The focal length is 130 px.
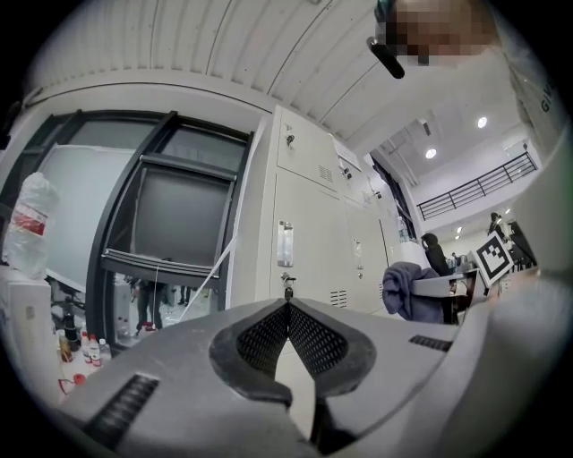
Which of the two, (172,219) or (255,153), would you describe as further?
(172,219)

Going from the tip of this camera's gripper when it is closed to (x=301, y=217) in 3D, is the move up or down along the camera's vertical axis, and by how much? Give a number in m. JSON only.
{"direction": "up", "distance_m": 0.083}

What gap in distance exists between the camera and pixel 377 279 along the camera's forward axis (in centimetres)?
47.4

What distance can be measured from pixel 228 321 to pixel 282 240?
25.3 cm

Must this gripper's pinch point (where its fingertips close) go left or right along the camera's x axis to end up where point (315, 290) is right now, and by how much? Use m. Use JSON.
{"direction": "right", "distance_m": 0.064}

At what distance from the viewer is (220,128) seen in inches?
47.84

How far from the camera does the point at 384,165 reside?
12.994 feet

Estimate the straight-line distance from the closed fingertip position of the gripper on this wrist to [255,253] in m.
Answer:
0.199

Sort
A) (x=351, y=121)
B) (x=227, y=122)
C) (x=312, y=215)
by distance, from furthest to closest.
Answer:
(x=351, y=121)
(x=227, y=122)
(x=312, y=215)

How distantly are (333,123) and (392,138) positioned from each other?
358.0 centimetres

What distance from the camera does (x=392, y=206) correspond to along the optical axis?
3.003ft

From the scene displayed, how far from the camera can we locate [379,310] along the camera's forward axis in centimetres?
42.7

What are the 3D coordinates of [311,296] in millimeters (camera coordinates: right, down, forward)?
(59, 167, 308)

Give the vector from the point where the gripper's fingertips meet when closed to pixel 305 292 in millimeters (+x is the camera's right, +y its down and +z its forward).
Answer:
(37, 101, 194)

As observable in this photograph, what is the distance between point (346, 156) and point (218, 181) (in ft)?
3.367

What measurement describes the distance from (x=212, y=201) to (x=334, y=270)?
41.14 inches

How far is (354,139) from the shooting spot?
1.583m

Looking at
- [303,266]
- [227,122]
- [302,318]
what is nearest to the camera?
[302,318]

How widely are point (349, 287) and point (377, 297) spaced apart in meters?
0.197

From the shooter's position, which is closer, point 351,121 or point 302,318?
point 302,318

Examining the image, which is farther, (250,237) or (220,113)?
(220,113)

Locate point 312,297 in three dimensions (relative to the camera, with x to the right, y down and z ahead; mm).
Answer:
(64, 170, 309)

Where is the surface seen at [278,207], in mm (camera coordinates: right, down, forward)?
(-20, -53, 342)

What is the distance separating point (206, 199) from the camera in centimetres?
99.8

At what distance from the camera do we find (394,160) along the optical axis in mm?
3872

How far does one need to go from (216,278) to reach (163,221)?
1.950 ft

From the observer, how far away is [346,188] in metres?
0.550
